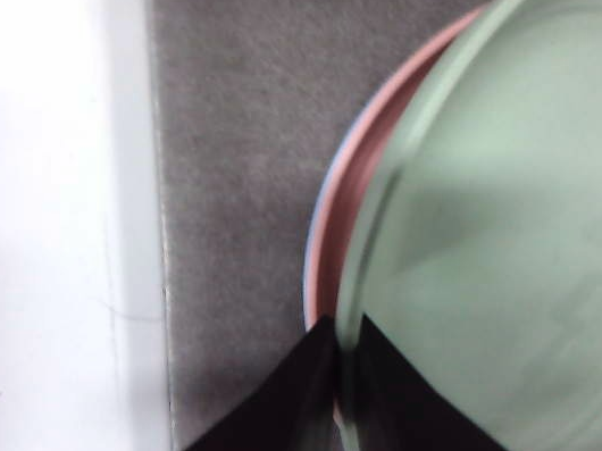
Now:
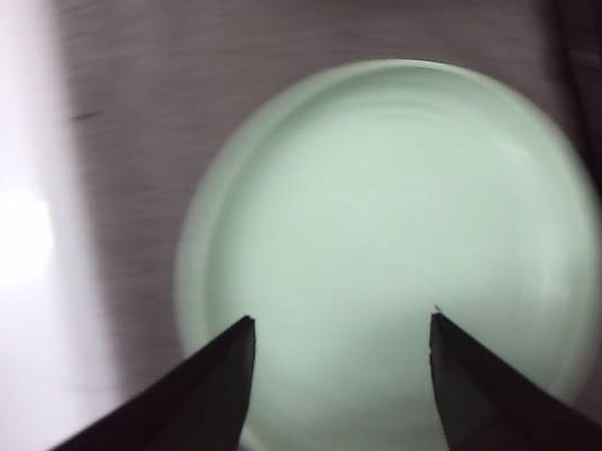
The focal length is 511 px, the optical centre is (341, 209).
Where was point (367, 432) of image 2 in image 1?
hidden
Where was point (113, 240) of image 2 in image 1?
[204, 138]
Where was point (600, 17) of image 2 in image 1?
out of view
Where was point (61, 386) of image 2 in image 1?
[103, 311]
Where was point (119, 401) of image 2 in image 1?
[173, 343]
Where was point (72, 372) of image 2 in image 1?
[119, 295]
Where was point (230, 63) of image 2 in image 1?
out of view
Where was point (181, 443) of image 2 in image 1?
on the gripper
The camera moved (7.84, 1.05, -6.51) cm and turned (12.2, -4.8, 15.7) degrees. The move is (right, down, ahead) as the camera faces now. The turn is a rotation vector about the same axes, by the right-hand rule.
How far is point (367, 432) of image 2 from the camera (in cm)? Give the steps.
Same point in image 1: hidden, so can't triangulate
Estimated depth ≈ 26.2 cm
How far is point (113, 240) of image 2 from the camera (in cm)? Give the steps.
Same point in image 1: (204, 138)
Lens distortion: small
With the camera's turn undone = (204, 138) rotated by (-12.2, 4.8, -15.7) degrees = (250, 280)
Shift in x = 250 − 113 = 137 px
Pixels from centre = 250 − 341 = -91 px
Depth = (focal length × move right − pixels from centre × move ahead) ÷ shift = (511 × 7.84 − (-91) × (-6.51)) ÷ 137 = (4006.24 − 592.41) ÷ 137 = 3413.83 ÷ 137 = 24.9 cm
